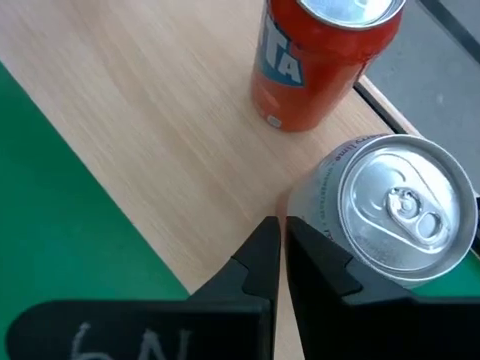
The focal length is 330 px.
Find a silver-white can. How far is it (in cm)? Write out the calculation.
Position in the image: (384, 196)
Endpoints: (326, 157), (469, 247)
Size in the image = √((469 − 326)² + (247 − 157)²) = 169 px
True size ≈ 7.2 cm
Distance = focal length × true size / size in the image = 330 × 7.2 / 169 = 14.1 cm
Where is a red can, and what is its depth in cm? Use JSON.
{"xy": [324, 36], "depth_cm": 13.7}
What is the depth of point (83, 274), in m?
0.26
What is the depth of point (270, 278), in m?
0.07
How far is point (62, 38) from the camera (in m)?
0.25
